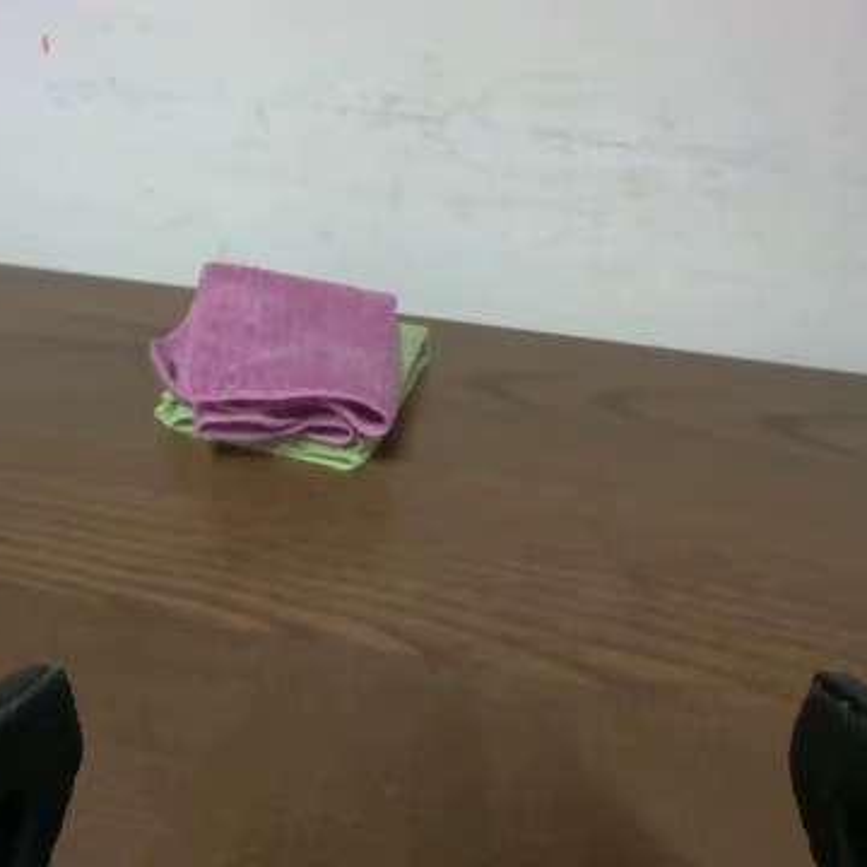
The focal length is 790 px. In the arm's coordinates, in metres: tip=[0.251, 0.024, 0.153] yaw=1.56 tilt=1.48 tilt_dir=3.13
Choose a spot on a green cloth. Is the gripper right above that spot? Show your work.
Green cloth: at (335, 461)
Spot straight below the gripper: below the image
Error right in the image ≈ -0.040 m
Error up in the image ≈ 0.302 m
Image right, in the arm's axes = (cos(yaw), sin(yaw)) = (cos(1.56), sin(1.56)) = (0.011, 1.000)
Image up, in the arm's axes = (-sin(yaw), cos(yaw)) = (-1.000, 0.011)
Move = error right × image right + error up × image up = -0.040 × (0.011, 1.000) + 0.302 × (-1.000, 0.011) = (-0.302, -0.037) m
Goal = tip + move = (0.251, 0.024) + (-0.302, -0.037) = (-0.051, -0.013) m
Distance to move = √((-0.302)² + (-0.037)²) = 0.304 m
Lined up (within 0.02 m)? 0.304 ≥ 0.02, so no
